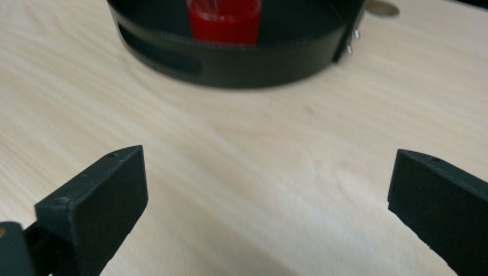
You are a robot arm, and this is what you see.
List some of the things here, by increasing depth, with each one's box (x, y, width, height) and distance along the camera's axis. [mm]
1. red cup: [186, 0, 76, 45]; 205 mm
2. black round tray: [108, 0, 258, 87]; 259 mm

